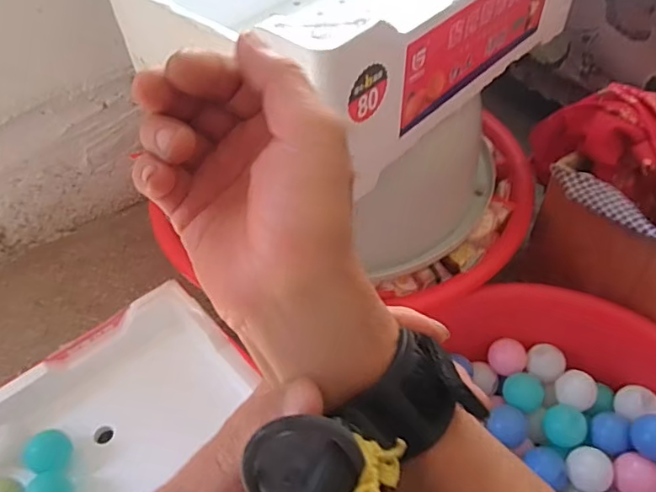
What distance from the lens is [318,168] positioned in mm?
192

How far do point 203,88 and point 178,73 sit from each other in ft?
0.043

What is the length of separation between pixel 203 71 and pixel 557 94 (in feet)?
3.845

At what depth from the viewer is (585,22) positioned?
1009mm

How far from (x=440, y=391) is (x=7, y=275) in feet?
3.500

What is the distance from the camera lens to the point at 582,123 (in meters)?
0.815

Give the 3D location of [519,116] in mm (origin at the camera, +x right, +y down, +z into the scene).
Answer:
(448, -305, 1272)

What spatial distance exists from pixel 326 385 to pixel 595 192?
2.206 feet

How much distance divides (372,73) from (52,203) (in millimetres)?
816

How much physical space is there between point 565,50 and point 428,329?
3.423 ft

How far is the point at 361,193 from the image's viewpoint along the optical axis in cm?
58.6

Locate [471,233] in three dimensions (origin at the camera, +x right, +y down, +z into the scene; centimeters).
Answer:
(20.9, -1.9, 79.4)

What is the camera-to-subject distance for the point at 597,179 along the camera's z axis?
2.490 ft

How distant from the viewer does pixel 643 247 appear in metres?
0.730

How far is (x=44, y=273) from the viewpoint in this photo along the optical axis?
1054mm

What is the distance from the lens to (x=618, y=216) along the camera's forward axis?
0.727 metres

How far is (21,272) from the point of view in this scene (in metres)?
1.043

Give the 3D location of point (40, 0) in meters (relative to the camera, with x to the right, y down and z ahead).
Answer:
(-0.453, -0.388, 0.844)
